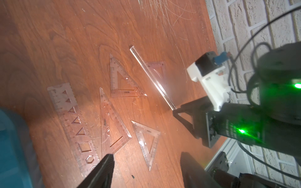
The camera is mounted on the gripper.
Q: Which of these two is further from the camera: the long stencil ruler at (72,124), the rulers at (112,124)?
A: rulers
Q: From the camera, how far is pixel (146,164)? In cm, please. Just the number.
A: 24.0
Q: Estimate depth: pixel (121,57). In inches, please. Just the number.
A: 9.1
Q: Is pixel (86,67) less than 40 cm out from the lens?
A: Yes.
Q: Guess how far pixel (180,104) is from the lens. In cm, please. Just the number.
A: 30.6
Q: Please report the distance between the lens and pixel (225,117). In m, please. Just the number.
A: 0.176
